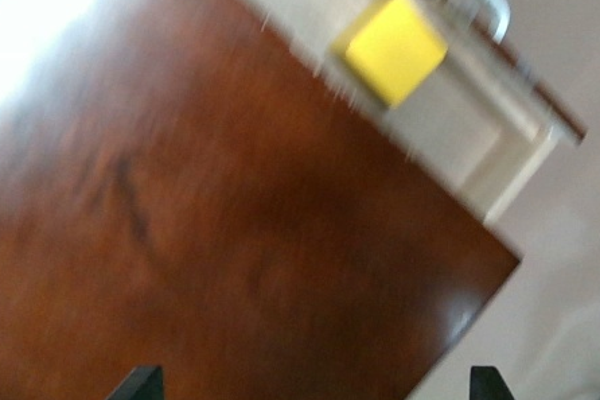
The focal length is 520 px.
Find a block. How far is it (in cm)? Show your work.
Position in the image: (393, 50)
Endpoints: (362, 17), (424, 79)
Apparent span = sqrt((424 - 362)^2 + (79 - 17)^2) = 88 px
Actual span: about 5.7 cm
Depth = focal length * actual span / apparent span = 520 * 5.7 / 88 = 33.7 cm
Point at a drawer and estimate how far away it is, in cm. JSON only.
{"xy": [455, 121], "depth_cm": 40.4}
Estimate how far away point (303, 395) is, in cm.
31.2
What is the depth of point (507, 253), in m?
0.335
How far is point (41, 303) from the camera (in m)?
0.255
